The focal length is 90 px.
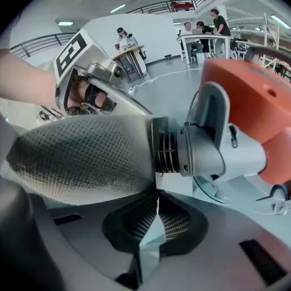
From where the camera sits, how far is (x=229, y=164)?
0.064 m

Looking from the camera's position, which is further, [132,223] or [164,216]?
[164,216]

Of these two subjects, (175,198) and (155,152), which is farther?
(155,152)

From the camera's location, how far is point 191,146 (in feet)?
0.270

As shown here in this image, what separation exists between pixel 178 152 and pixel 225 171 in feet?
0.200

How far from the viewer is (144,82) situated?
5.309 ft

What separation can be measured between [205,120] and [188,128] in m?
0.021

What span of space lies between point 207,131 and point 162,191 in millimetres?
80

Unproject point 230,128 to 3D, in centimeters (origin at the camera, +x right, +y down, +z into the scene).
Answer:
(8.2, -1.8, 6.0)

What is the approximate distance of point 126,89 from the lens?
184.0cm

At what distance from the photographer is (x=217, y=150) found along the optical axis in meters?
0.068

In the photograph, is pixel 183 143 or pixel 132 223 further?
pixel 183 143

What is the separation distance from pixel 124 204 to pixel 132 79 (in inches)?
118.41

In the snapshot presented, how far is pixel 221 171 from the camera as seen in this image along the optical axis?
0.072 metres

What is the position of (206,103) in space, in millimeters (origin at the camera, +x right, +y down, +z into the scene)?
(51, -37, 59)

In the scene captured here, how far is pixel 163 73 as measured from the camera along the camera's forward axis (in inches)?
62.28

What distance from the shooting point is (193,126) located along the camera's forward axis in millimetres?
89
